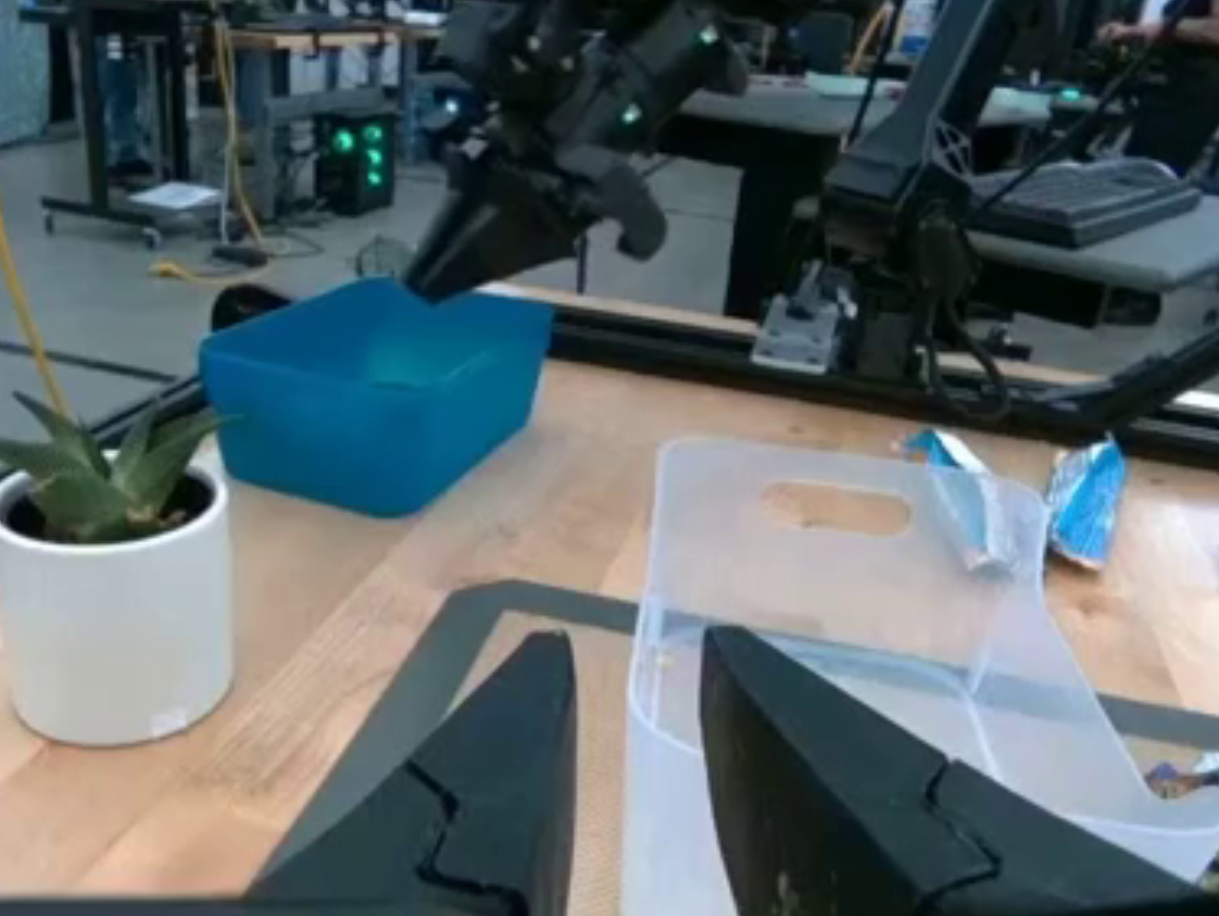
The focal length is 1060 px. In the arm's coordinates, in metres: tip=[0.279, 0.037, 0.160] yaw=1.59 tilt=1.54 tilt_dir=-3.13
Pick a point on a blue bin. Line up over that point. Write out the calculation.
Blue bin: at (369, 386)
Going straight down, the gripper lands: below the picture
Offset right in the picture ≈ -0.080 m
Offset up in the picture ≈ 0.381 m
Picture right, in the arm's axes = (cos(yaw), sin(yaw)) = (cos(1.59), sin(1.59)) = (-0.019, 1.000)
Picture up, in the arm's axes = (-sin(yaw), cos(yaw)) = (-1.000, -0.019)
Move = offset right · picture right + offset up · picture up = -0.080 · (-0.019, 1.000) + 0.381 · (-1.000, -0.019) = (-0.379, -0.087) m
New position = tip + move = (0.279, 0.037) + (-0.379, -0.087) = (-0.100, -0.050) m
Distance to move = √((-0.379)² + (-0.087)²) = 0.389 m
Lined up already (within 0.02 m)? 0.389 ≥ 0.02, so no
